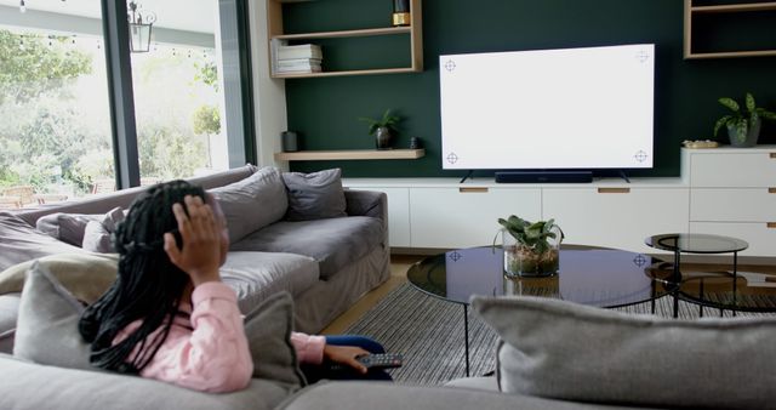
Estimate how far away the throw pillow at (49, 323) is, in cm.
121.5
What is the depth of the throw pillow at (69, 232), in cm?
277.7
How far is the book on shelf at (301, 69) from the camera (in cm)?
545.7
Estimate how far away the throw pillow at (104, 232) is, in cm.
268.8
